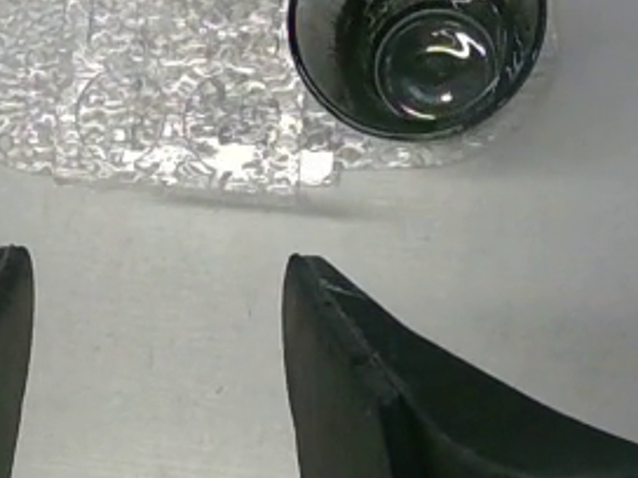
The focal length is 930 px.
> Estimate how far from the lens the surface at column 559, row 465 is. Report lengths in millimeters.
69
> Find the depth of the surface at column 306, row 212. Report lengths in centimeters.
42.4
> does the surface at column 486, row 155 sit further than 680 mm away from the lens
No
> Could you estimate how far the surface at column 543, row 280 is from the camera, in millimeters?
407
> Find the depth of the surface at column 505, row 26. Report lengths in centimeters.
35.1
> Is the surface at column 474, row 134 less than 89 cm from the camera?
Yes
